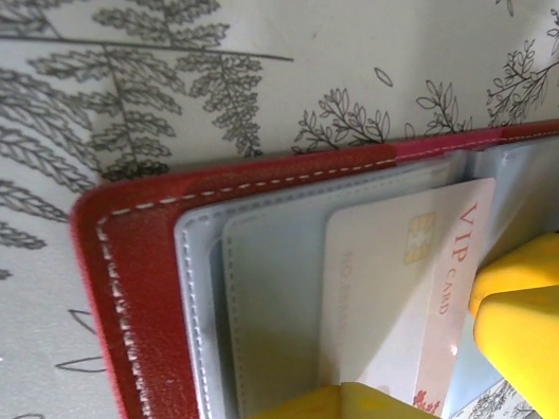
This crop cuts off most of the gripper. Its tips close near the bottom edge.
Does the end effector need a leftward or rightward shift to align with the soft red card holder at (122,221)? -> left
